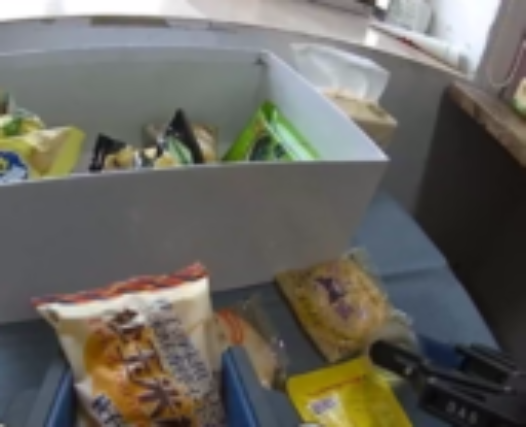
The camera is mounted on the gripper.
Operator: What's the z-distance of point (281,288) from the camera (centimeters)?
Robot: 32.7 cm, roughly.
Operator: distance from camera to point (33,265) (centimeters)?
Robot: Its depth is about 20.7 cm.
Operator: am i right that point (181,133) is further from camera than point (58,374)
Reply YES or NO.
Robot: YES.
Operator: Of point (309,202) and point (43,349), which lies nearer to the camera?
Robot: Looks like point (43,349).
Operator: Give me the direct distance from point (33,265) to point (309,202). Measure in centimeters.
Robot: About 18.4 cm.
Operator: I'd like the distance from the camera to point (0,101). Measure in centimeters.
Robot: The camera is 25.3 cm from point (0,101).
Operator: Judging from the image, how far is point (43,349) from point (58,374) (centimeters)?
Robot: approx 17.0 cm
